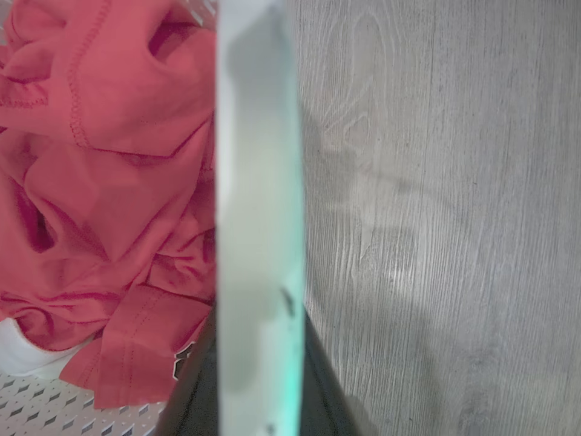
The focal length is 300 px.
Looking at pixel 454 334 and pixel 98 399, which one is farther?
pixel 454 334

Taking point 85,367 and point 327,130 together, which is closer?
point 85,367

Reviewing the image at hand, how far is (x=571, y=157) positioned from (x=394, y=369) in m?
0.287

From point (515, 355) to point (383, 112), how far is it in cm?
29.6

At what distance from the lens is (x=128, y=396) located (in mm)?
139

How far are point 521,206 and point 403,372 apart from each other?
8.37 inches

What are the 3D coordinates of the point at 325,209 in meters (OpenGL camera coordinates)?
(0.038, 0.009, -0.337)

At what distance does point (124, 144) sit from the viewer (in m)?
0.111

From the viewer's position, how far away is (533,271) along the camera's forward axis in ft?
1.096

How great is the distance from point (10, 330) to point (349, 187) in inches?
12.12

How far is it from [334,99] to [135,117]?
10.70 inches

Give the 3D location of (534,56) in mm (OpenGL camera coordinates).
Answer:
(257, 170, -332)

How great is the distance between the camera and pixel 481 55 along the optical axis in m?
0.333

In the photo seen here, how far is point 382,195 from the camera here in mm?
336

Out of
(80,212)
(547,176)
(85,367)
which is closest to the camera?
(80,212)

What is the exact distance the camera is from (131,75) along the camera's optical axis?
95mm

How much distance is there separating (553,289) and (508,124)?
17.9 centimetres

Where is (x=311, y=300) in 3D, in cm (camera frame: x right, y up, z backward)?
(2.1, -8.9, -32.6)

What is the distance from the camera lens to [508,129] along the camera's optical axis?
33.3cm

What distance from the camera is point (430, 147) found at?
0.335 meters

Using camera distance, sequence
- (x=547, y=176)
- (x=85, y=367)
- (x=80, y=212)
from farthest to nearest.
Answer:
(x=547, y=176)
(x=85, y=367)
(x=80, y=212)

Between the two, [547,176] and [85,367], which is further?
[547,176]

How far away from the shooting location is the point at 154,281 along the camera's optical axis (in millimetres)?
151
